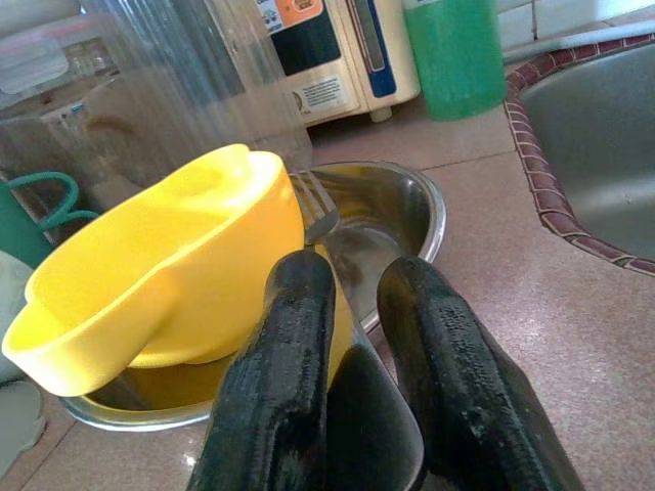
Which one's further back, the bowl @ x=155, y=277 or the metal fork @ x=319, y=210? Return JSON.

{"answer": "metal fork"}

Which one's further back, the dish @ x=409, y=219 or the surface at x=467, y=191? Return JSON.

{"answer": "surface at x=467, y=191"}

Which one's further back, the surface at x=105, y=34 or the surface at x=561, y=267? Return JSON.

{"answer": "surface at x=105, y=34"}

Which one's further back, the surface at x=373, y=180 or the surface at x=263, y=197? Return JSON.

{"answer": "surface at x=373, y=180"}

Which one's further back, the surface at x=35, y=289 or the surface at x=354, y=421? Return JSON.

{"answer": "surface at x=35, y=289"}

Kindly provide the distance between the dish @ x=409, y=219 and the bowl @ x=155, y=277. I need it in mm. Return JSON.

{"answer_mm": 106}

